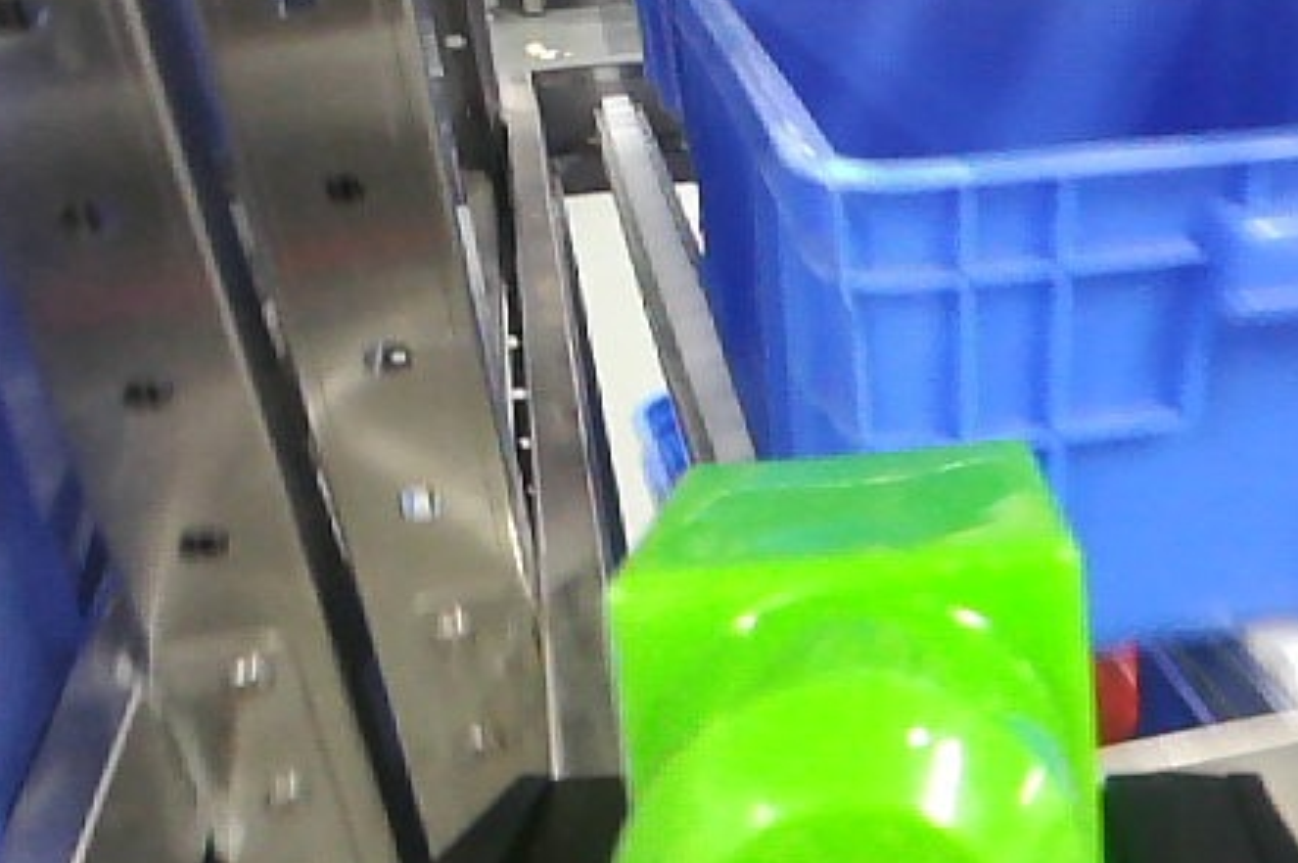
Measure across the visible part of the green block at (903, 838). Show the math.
Actual span ≈ 3.2 cm
Opposite edges: (614, 853), (1103, 829)
Span in the image = √((1103 − 614)² + (853 − 829)²) = 490 px
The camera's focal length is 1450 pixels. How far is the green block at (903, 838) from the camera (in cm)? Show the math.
Depth = focal length × actual span ÷ span in the image = 1450 × 3.2 ÷ 490 = 9.5 cm
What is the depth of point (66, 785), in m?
0.398
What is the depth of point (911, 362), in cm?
39.1
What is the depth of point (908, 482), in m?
0.123
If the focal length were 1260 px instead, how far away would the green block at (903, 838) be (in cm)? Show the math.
Depth = focal length × actual span ÷ span in the image = 1260 × 3.2 ÷ 490 = 8.2 cm
